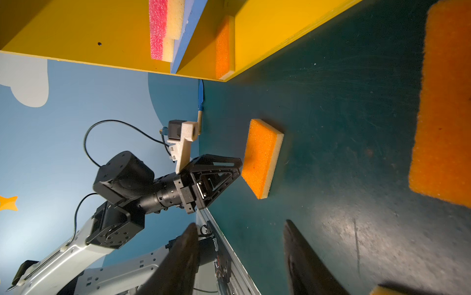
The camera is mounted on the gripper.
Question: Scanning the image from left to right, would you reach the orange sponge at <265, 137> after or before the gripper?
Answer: after

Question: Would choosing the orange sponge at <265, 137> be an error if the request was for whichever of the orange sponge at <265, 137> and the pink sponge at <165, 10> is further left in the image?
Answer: yes

